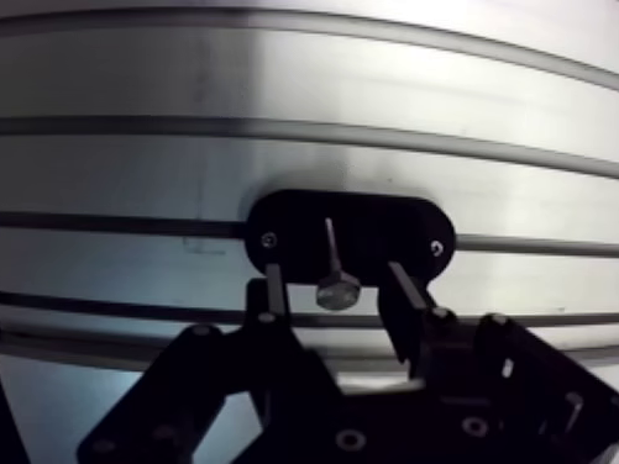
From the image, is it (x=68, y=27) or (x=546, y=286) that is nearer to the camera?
(x=68, y=27)

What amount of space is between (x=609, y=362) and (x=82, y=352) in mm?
350

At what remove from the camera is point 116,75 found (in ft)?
0.626

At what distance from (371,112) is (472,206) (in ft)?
0.239

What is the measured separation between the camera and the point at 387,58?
0.201m

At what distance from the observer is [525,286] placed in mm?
258

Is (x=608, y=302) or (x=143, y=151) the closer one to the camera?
(x=143, y=151)

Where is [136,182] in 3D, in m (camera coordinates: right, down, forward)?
(-0.081, -0.024, 0.211)

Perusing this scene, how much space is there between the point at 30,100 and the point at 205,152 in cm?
9.0

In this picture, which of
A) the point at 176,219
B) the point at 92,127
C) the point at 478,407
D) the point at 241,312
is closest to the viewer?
the point at 478,407

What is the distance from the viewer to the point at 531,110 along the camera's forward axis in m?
0.216

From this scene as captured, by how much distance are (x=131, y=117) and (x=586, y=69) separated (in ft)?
0.781

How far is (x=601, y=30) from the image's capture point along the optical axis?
202mm

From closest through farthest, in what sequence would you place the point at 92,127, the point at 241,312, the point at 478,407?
the point at 478,407, the point at 92,127, the point at 241,312

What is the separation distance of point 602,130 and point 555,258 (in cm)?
7.9

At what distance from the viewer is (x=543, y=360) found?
117 mm

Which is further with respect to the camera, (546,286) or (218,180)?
(546,286)

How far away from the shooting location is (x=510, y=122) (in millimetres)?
218

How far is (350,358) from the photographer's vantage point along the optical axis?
0.262 metres

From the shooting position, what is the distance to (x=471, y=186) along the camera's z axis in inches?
9.06

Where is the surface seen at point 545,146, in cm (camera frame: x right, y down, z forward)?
(12.5, -4.4, 22.4)

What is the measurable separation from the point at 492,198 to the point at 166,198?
0.163m

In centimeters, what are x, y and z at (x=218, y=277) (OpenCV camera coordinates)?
(-4.6, 2.3, 23.5)
